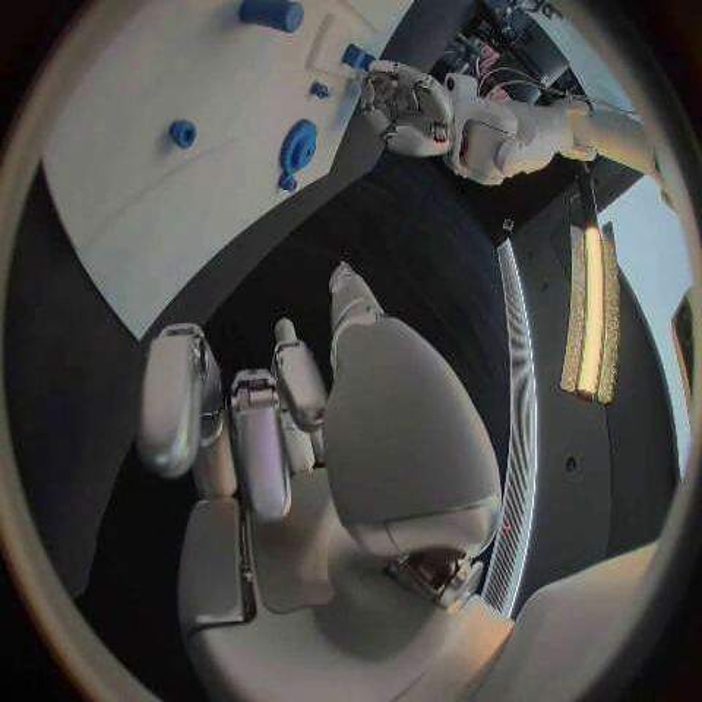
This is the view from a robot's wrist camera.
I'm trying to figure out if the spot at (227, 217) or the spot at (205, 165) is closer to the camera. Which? the spot at (205, 165)
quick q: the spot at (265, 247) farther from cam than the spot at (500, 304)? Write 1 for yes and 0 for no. 0
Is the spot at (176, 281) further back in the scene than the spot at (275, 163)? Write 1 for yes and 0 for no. 0
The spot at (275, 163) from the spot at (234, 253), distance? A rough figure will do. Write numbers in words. twelve centimetres
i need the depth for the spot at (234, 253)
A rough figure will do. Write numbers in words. twenty-five centimetres
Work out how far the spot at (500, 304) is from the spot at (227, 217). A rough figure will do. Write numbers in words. two hundred nine centimetres
